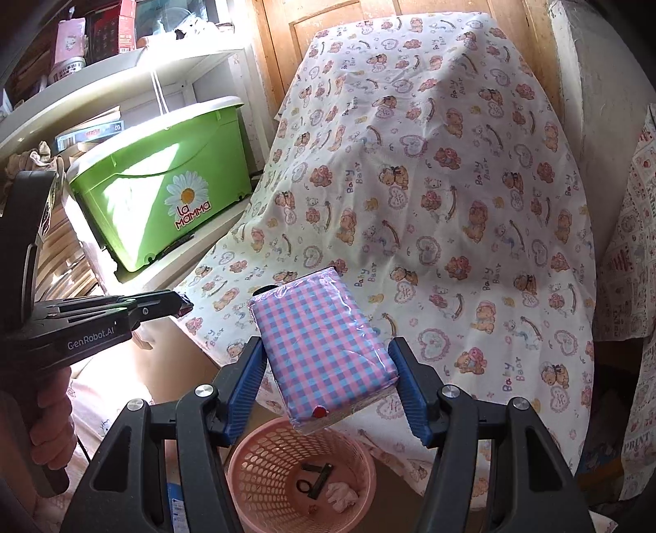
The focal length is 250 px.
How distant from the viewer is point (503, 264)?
9.88 inches

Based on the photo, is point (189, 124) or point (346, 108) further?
point (189, 124)

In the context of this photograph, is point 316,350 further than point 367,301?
No

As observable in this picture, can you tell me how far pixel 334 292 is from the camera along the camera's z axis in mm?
127

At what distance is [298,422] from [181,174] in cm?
53.6

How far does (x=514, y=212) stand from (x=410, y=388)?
28.0 centimetres

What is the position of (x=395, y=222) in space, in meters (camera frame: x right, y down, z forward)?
(0.084, -0.067, 0.301)

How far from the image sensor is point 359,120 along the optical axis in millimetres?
295

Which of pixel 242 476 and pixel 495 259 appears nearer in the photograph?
pixel 495 259

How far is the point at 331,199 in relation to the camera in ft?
1.081

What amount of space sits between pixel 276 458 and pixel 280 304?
0.474 metres

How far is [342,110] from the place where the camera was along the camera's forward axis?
1.061 ft

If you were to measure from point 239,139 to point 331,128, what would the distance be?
324mm

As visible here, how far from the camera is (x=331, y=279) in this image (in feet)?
0.437

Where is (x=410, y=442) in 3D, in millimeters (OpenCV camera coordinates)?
(63, 128, 156)

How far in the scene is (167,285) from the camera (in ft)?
1.444

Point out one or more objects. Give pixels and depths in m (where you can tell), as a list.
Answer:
- pink-and-blue checked packet [323,349]: 0.106 m
- pink mesh basket [262,455]

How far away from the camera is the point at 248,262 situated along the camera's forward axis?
40.4 cm
